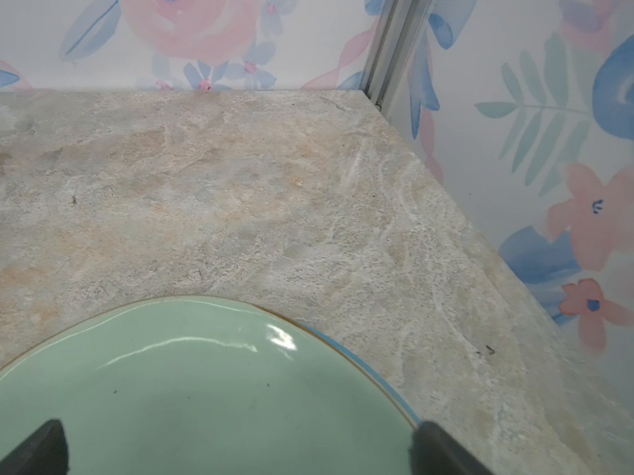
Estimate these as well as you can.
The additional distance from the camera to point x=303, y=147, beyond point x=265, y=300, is 4.8 inches.
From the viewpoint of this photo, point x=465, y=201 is 16.1 inches away.
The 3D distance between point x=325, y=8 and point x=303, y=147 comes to 6.9 inches.
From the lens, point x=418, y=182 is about 13.7 inches away.
